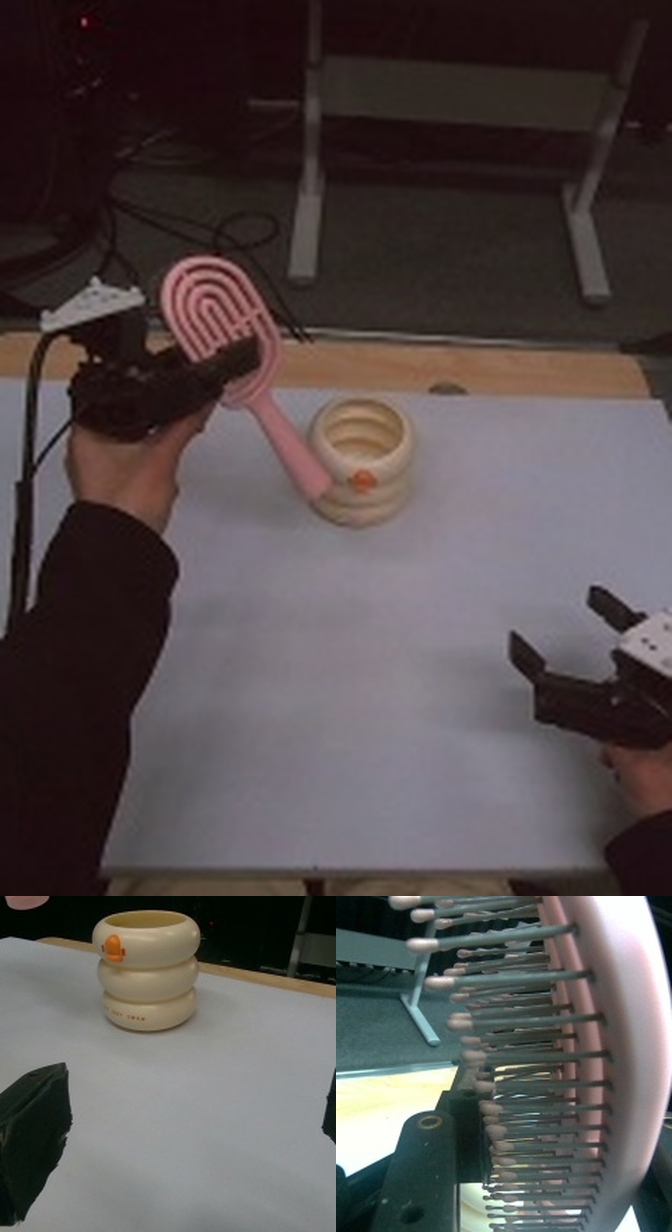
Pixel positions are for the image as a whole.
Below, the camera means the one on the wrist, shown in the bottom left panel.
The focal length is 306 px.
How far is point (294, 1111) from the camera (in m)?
0.219
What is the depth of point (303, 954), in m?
1.581
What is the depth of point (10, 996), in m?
0.388
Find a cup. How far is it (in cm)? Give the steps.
Location: (147, 968)
Opposite edges: (98, 971), (198, 971)
Apparent size = 198 - 98 = 100 px
Actual size: about 9.5 cm
Depth = focal length * actual size / apparent size = 306 * 9.5 / 100 = 29.1 cm
